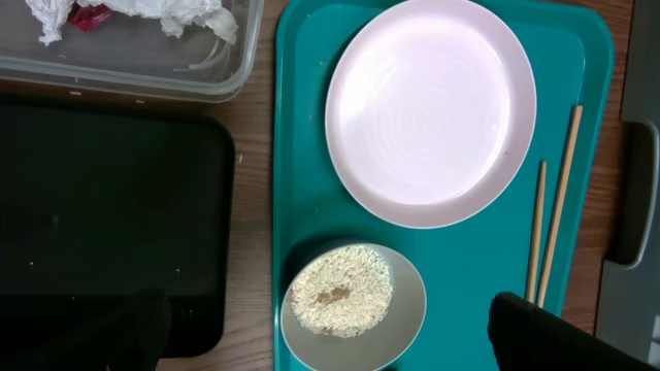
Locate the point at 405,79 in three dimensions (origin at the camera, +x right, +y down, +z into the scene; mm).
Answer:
(62, -88, 276)

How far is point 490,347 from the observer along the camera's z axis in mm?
365

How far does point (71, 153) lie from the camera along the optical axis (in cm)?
24.5

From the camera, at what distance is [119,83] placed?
0.789ft

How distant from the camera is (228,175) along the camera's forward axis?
0.269 m

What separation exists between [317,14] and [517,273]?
0.318 meters

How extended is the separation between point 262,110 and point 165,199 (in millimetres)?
104

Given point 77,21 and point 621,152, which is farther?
point 621,152

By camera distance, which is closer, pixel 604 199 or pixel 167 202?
pixel 167 202

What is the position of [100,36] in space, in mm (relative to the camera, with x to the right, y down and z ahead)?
(-161, -105, 232)

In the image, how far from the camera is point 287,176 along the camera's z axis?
0.904 feet

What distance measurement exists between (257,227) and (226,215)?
28 millimetres

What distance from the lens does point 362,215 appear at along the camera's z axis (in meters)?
0.301

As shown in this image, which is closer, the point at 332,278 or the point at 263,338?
the point at 332,278

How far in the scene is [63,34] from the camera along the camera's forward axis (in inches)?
8.95

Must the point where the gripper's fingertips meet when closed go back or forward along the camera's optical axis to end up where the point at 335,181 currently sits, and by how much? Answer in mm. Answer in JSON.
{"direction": "forward", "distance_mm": 194}

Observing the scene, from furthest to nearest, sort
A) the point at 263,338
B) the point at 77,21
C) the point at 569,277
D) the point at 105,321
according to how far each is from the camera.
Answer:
the point at 569,277
the point at 263,338
the point at 77,21
the point at 105,321

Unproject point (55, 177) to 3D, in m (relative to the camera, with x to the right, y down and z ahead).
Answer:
(-0.205, -0.007, 0.246)

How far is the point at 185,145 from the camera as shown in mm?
260

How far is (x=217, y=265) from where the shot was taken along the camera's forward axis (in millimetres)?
284

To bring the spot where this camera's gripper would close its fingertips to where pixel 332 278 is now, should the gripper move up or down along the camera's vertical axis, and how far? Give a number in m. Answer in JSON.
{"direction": "down", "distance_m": 0.046}

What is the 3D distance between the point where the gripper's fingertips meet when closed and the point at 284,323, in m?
0.188

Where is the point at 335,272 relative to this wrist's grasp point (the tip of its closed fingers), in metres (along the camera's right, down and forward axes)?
(0.005, 0.041, 0.196)

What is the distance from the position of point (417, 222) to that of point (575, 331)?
8.84 inches

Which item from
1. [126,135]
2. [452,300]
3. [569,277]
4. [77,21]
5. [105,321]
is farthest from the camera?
[569,277]

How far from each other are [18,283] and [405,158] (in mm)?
325

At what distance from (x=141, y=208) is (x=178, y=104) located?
8.7cm
